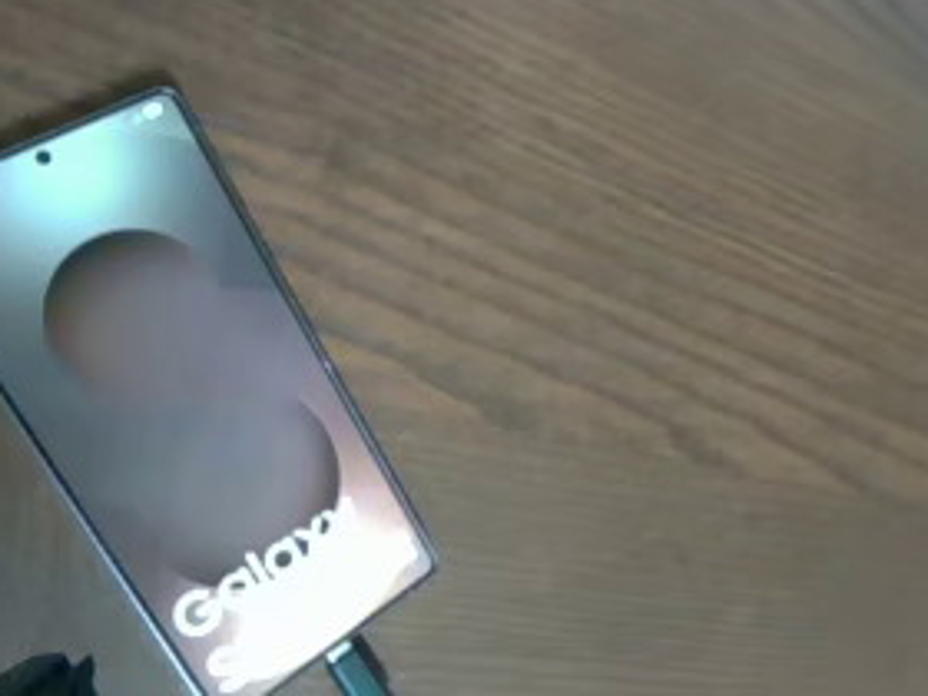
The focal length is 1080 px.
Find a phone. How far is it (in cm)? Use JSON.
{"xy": [91, 253], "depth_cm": 28.1}
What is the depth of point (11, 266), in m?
0.270
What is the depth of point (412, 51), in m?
0.348
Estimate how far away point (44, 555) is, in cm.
28.0
